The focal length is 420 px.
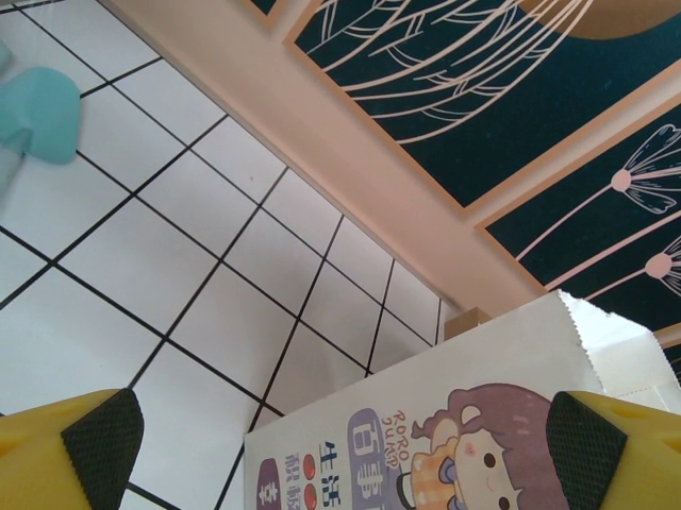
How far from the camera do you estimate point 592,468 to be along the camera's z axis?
0.261 ft

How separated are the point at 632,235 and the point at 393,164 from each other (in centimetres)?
32.7

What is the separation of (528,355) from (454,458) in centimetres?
5.8

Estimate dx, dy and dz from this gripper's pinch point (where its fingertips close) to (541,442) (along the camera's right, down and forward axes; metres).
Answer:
(0.077, 0.037, 0.067)

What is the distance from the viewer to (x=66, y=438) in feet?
0.23

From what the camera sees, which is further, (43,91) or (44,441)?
(43,91)

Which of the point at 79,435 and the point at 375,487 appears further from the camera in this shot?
the point at 375,487

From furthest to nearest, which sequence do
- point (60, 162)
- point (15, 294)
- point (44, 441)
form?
point (60, 162) > point (15, 294) > point (44, 441)

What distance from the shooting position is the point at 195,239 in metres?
0.41

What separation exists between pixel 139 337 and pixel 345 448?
0.19 meters

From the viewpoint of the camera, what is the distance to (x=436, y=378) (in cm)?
20.7

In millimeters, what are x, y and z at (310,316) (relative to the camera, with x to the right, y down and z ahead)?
(-30, 63, 453)

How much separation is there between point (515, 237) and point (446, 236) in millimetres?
95

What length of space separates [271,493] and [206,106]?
1.415 feet

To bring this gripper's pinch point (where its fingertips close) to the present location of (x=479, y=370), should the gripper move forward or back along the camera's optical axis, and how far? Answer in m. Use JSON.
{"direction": "forward", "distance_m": 0.096}

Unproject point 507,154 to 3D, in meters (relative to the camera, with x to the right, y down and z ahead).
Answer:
(0.210, -0.128, 0.521)

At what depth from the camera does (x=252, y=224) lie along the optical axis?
1.528 ft

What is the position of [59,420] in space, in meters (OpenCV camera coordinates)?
(-0.051, 0.030, 0.076)

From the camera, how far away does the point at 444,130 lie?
521mm

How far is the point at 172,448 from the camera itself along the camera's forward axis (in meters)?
0.30

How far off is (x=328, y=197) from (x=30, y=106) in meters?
0.34

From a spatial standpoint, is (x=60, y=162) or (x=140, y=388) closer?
(x=140, y=388)

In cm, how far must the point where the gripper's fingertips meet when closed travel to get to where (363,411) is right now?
15.6

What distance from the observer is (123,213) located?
0.37m

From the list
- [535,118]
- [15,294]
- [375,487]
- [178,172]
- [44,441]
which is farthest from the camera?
[535,118]

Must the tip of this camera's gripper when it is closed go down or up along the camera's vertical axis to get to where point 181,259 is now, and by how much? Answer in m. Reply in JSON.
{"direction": "up", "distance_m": 0.032}

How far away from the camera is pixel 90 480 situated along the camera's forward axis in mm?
78
